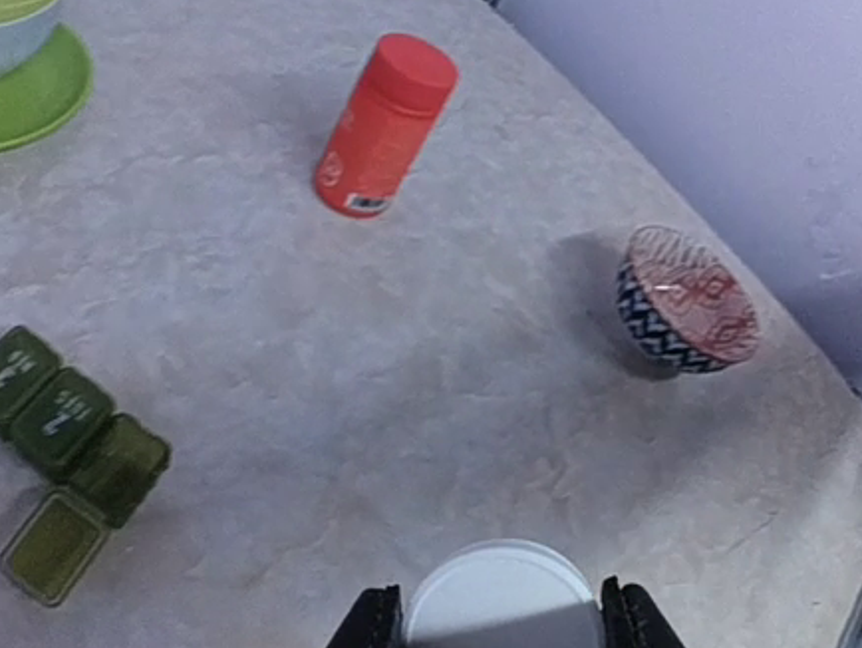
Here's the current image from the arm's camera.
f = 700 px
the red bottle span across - 4.8 cm
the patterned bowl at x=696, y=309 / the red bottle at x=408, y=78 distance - 28.2 cm
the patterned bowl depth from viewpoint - 51.5 cm
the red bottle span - 11.4 cm
